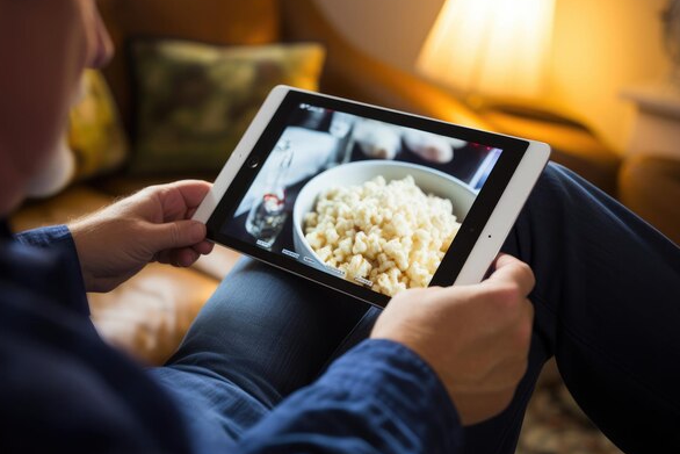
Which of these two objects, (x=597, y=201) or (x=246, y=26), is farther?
(x=246, y=26)

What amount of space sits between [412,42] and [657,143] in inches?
33.1

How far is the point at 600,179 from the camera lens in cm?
153

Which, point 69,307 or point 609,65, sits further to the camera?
point 609,65

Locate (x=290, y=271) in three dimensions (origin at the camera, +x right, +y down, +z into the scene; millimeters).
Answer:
(-60, 54, 771)

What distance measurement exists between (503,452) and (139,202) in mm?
534

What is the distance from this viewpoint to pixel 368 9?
2113 mm

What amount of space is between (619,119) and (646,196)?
1.77 feet

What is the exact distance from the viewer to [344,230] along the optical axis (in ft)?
2.50

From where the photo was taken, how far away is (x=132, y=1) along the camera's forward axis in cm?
162

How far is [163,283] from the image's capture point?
1.22m

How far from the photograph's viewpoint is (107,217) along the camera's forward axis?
2.60ft

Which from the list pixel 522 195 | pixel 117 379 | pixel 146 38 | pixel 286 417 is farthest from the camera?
pixel 146 38

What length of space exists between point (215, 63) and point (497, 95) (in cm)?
77

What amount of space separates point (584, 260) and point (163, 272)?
816 millimetres

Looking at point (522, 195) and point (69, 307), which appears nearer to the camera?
point (69, 307)

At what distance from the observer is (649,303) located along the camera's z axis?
2.35ft

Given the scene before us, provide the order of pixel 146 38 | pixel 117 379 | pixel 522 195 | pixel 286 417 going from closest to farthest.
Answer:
1. pixel 117 379
2. pixel 286 417
3. pixel 522 195
4. pixel 146 38

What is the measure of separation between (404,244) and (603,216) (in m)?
0.24

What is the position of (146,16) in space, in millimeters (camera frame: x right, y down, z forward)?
(-499, -542, 1631)

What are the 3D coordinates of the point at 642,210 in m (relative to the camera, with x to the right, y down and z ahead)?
(0.64, -0.03, 1.33)

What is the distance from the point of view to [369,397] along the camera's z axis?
47 centimetres

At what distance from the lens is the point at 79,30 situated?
0.44 metres
